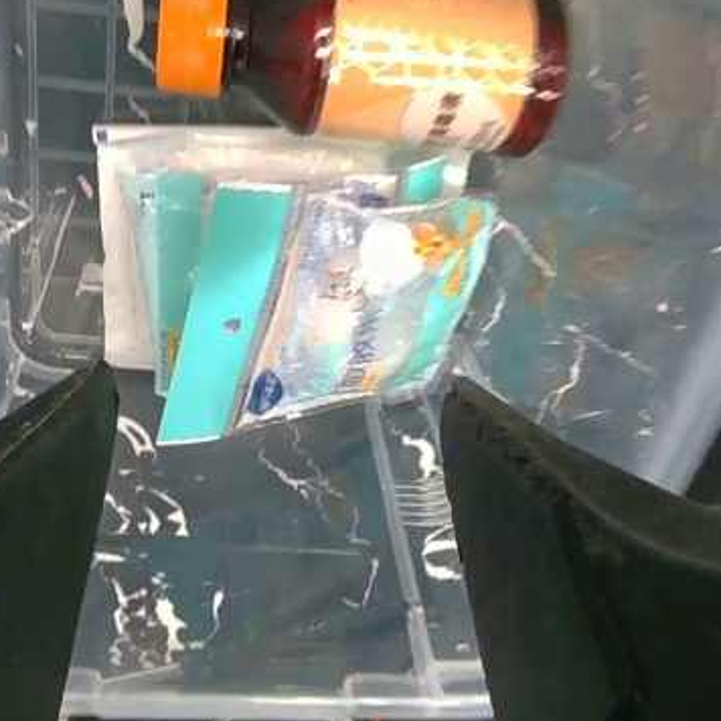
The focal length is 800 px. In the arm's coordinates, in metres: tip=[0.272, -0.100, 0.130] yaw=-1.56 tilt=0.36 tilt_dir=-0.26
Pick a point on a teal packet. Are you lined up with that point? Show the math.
Teal packet: pixel (327, 300)
Where the gripper would land: (255, 252)
Error right in the picture ≈ 0.020 m
Error up in the picture ≈ -0.021 m
Picture right, in the arm's axes = (cos(yaw), sin(yaw)) = (cos(-1.56), sin(-1.56)) = (0.011, -1.000)
Picture up, in the arm's axes = (-sin(yaw), cos(yaw)) = (1.000, 0.011)
Move = error right × picture right + error up × picture up = 0.020 × (0.011, -1.000) + (-0.021) × (1.000, 0.011) = (-0.021, -0.020) m
Goal = tip + move = (0.272, -0.100) + (-0.021, -0.020) = (0.251, -0.120) m
Length of the move = √((-0.021)² + (-0.020)²) = 0.029 m
Lined up (within 0.02 m)? 0.029 ≥ 0.02, so no
